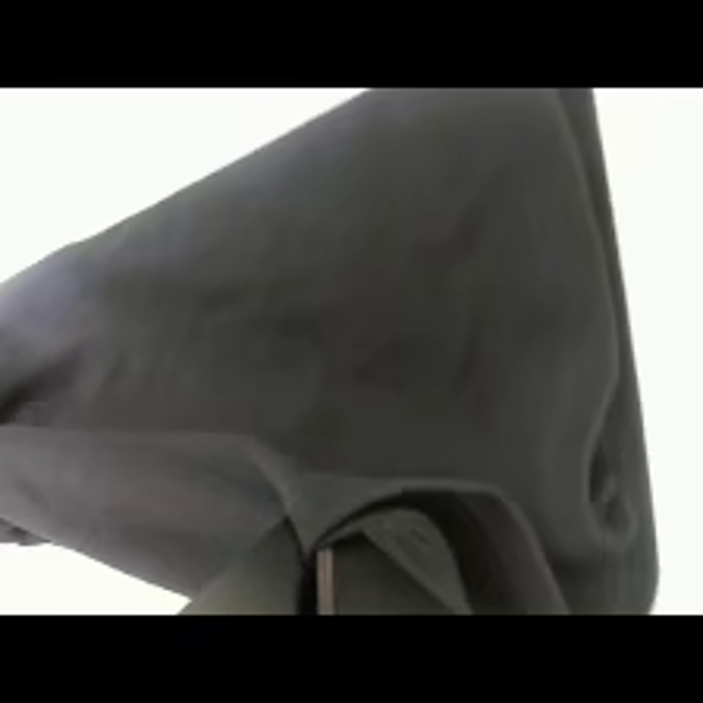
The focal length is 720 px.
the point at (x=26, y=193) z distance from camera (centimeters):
43.8
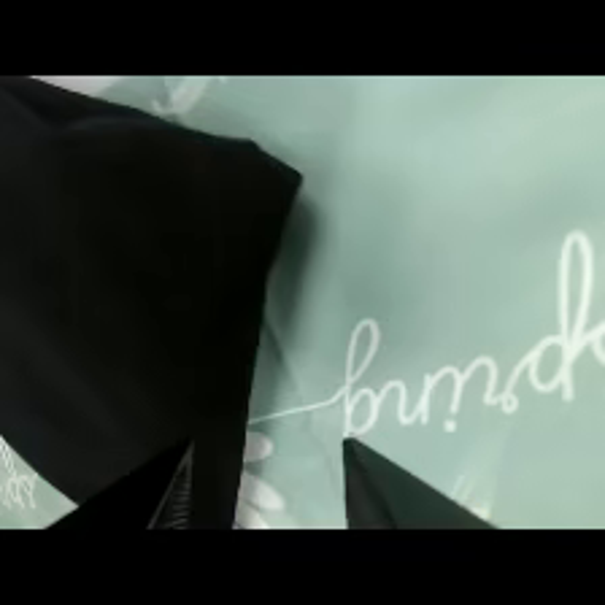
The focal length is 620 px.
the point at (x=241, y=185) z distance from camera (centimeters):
20.1
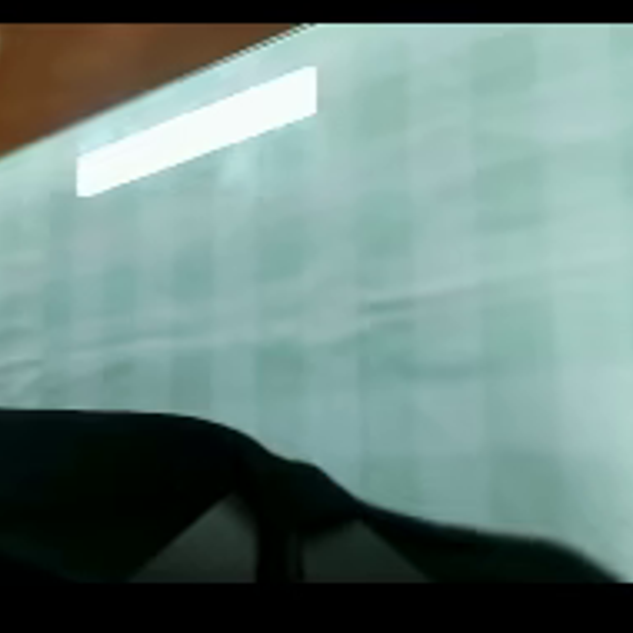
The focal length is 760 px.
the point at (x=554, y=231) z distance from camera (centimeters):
41.7
